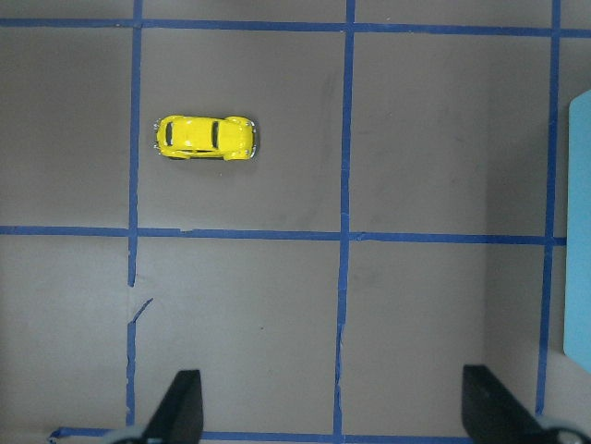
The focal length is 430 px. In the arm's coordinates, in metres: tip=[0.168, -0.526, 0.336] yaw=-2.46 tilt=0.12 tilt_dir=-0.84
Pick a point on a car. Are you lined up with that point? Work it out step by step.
Car: pixel (183, 136)
Spot straight below the gripper: (311, 278)
Error right in the image ≈ -0.138 m
Error up in the image ≈ 0.160 m
Image right, in the arm's axes = (cos(yaw), sin(yaw)) = (cos(-2.46), sin(-2.46)) = (-0.777, -0.630)
Image up, in the arm's axes = (-sin(yaw), cos(yaw)) = (0.630, -0.777)
Move = error right · image right + error up · image up = -0.138 · (-0.777, -0.630) + 0.160 · (0.630, -0.777) = (0.208, -0.037) m
New position = tip + move = (0.168, -0.526) + (0.208, -0.037) = (0.376, -0.563) m
Length of the move = √(0.208² + (-0.037)²) = 0.211 m
Lined up (within 0.02 m)? 0.211 ≥ 0.02, so no
